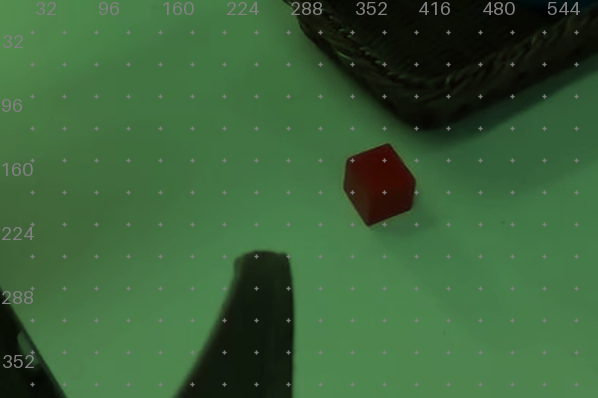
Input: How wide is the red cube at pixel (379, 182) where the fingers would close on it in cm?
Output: About 3.9 cm.
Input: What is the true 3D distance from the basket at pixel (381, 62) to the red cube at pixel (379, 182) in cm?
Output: About 7.2 cm.
